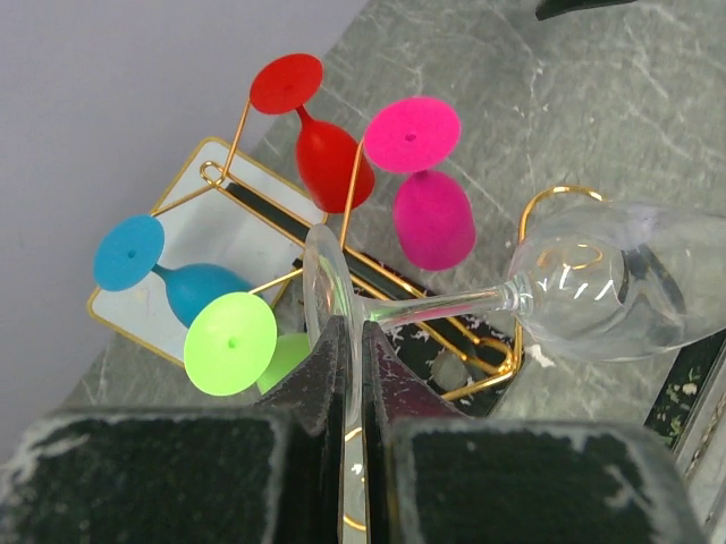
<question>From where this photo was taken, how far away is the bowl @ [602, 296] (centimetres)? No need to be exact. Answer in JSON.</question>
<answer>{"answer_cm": 16}</answer>
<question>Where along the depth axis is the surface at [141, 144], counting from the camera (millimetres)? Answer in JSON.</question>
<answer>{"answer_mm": 631}</answer>
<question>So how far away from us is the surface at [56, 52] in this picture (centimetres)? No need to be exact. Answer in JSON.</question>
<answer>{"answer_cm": 50}</answer>
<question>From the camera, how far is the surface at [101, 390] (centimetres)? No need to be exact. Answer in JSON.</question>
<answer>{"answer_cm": 69}</answer>
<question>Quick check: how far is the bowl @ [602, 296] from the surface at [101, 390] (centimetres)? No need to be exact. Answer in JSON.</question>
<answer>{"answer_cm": 75}</answer>
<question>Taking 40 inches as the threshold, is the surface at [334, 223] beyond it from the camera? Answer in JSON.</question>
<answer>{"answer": false}</answer>
